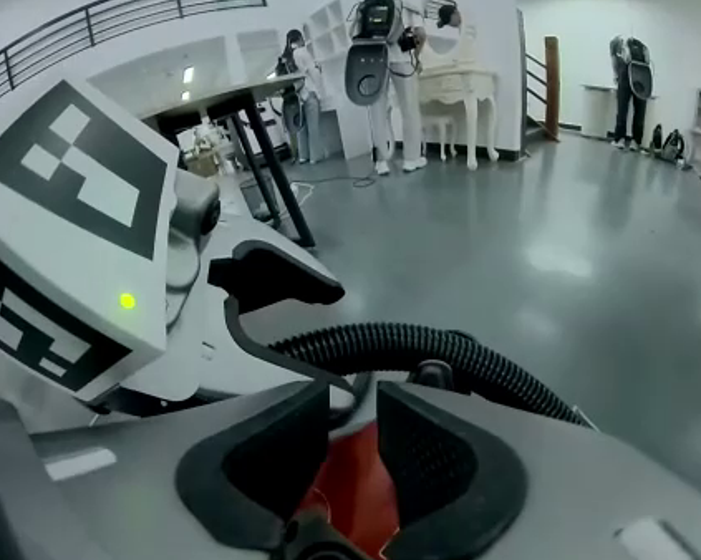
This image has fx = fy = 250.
### Which has the larger distance to the camera, the spot at pixel (333, 254) or the spot at pixel (438, 80)?
The spot at pixel (438, 80)

### Compared with the spot at pixel (367, 254), is the spot at pixel (378, 138) closer to the camera? (yes/no)
No

### Give me the depth of the spot at pixel (547, 373).
0.54 metres

